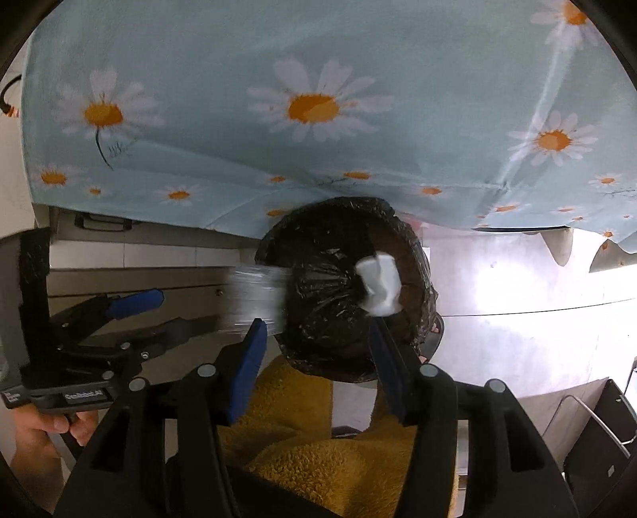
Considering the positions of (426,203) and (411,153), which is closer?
(411,153)

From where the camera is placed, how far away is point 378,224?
0.323m

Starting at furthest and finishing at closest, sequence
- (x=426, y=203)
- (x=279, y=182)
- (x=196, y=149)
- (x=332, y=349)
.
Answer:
1. (x=332, y=349)
2. (x=426, y=203)
3. (x=279, y=182)
4. (x=196, y=149)

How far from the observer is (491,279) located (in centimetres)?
63.8

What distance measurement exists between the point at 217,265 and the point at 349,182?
0.879m

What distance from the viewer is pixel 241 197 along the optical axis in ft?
0.803

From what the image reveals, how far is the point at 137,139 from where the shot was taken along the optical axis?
9.2cm

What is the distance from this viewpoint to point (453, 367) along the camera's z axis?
0.688 metres

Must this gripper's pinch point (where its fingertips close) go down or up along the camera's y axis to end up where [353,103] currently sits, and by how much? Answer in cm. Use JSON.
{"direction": "up", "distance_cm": 10.4}

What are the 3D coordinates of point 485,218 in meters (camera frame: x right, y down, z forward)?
(0.225, -0.060, 0.263)

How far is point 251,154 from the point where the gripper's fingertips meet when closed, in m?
0.115

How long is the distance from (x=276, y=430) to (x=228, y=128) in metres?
0.317

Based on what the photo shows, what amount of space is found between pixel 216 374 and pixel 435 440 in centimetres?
7.1

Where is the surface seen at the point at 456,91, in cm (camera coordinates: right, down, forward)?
(5.4, -6.7, 6.5)

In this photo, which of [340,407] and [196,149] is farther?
[340,407]

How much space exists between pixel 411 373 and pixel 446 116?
0.108m

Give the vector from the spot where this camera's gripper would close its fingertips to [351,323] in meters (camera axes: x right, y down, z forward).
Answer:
(0.058, 0.061, 0.262)

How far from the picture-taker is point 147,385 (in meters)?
0.064

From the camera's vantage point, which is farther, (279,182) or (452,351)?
(452,351)

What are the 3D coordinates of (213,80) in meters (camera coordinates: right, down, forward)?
(-0.037, -0.067, 0.064)

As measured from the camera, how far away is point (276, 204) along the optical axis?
0.292 meters

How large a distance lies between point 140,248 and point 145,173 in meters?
0.675

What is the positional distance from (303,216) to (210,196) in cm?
14.5

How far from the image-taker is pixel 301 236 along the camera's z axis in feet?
1.213

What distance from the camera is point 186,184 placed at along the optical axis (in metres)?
0.183

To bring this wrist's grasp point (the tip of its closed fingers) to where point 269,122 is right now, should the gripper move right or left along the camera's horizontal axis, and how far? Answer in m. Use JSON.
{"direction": "left", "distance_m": 0.023}

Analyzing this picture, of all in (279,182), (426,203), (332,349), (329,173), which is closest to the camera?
(329,173)
